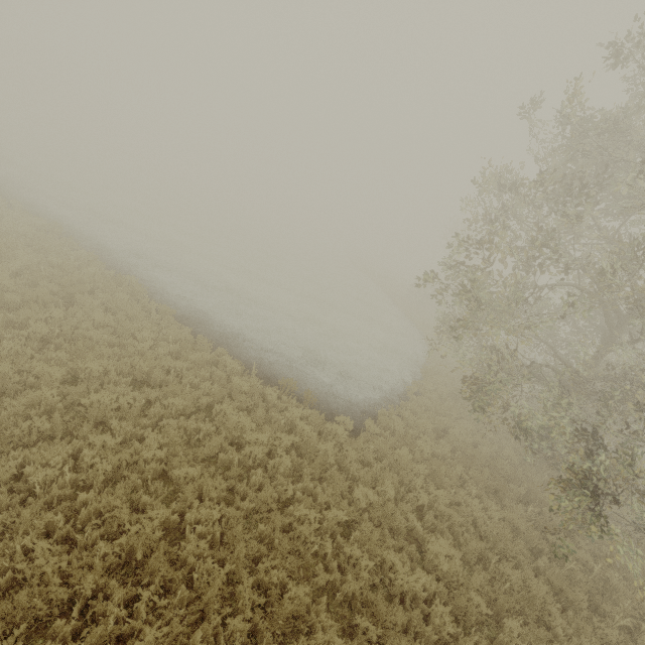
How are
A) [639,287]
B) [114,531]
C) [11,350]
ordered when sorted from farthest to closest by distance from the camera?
[639,287], [11,350], [114,531]

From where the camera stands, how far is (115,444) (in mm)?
5969

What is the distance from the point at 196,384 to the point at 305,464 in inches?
149

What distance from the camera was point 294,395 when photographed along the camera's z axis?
10.9 m

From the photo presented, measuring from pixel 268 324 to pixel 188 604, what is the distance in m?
12.0

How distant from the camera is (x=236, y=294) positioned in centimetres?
1809

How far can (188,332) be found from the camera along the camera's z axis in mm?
11469

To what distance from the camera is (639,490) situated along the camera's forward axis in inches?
262

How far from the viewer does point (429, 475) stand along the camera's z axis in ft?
31.2

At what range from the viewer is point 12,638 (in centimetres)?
346

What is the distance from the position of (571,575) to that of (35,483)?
38.4 feet

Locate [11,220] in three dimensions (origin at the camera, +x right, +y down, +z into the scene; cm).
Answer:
(-1316, -433, 1365)

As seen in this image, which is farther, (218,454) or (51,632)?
(218,454)

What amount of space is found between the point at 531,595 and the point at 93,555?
8174 millimetres

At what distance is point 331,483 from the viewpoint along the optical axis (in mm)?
7879

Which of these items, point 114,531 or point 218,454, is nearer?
point 114,531

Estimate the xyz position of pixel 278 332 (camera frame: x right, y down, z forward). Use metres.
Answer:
(-2.12, 0.46, 15.57)

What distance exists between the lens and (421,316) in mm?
29812

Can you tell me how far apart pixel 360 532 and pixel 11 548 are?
225 inches

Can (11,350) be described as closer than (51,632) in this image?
No

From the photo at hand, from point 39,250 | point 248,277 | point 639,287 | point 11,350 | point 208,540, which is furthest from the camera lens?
point 248,277

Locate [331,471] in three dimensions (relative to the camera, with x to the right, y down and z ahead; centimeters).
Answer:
(21, 358, 778)
